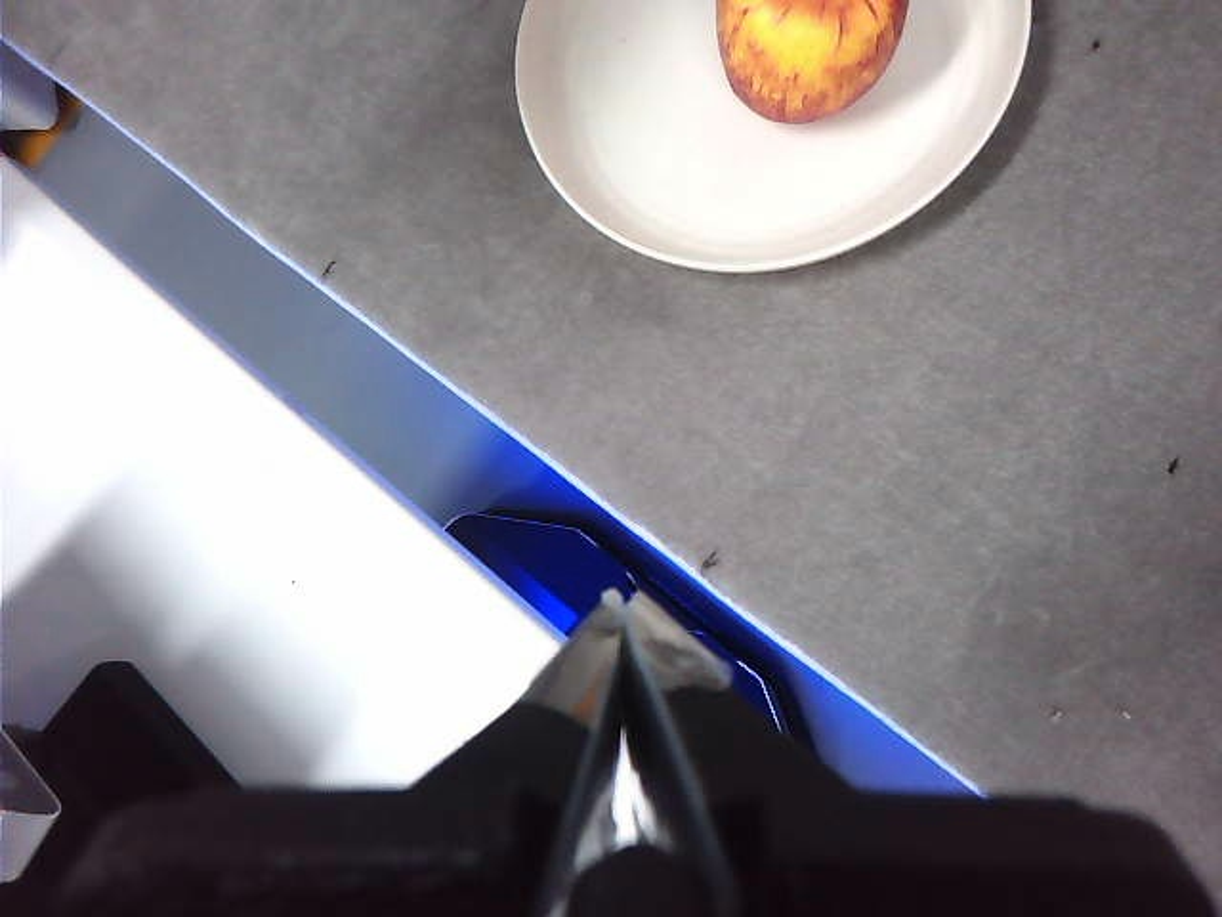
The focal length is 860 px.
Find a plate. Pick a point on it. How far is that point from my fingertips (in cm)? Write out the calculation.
Where the fingertips would meet: at (625, 622), depth ~ 13.4 cm
Plate: at (669, 155), depth ~ 36.1 cm
Ahead = object depth - fingertip depth = 36.1 - 13.4 = 22.7 cm
Right of the fingertips ~ 1.8 cm
Down from the fingertips ~ -15.2 cm
Total distance = sqrt(ahead**2 + right**2 + down**2) = sqrt(22.7**2 + 1.8**2 + (-15.2)**2) = 27.4 cm
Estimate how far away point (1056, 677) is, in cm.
29.2
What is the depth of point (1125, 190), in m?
0.318
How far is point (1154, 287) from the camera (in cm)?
30.9
